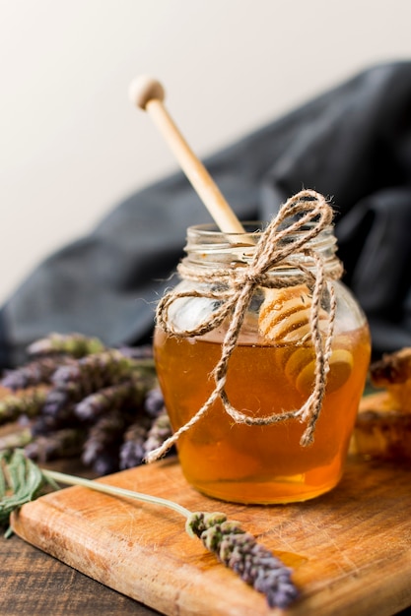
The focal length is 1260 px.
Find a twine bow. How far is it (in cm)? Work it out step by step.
Location: (241, 294)
Edge pixels: (153, 460), (308, 190)
Span in the image = √((308 − 153)² + (460 − 190)²) = 311 px
True span ≈ 11.2 cm
Depth = focal length × true span ÷ span in the image = 1260 × 11.2 ÷ 311 = 45.4 cm
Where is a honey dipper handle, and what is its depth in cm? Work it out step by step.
Location: (182, 153)
Edge pixels: (137, 78), (234, 231)
Span in the image = √((234 − 137)² + (231 − 78)²) = 181 px
True span ≈ 7.5 cm
Depth = focal length × true span ÷ span in the image = 1260 × 7.5 ÷ 181 = 52.2 cm
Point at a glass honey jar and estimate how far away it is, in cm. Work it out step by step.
Location: (262, 371)
Edge pixels: (254, 225), (268, 503)
Span in the image = √((268 − 254)² + (503 − 225)²) = 278 px
True span ≈ 10.6 cm
Depth = focal length × true span ÷ span in the image = 1260 × 10.6 ÷ 278 = 48.0 cm
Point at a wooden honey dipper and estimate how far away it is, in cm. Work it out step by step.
Location: (277, 302)
Edge pixels: (138, 78), (333, 388)
Span in the image = √((333 − 138)² + (388 − 78)²) = 366 px
True span ≈ 13.8 cm
Depth = focal length × true span ÷ span in the image = 1260 × 13.8 ÷ 366 = 47.5 cm
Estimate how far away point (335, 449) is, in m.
0.492
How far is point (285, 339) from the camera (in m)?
0.464
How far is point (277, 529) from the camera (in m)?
0.463
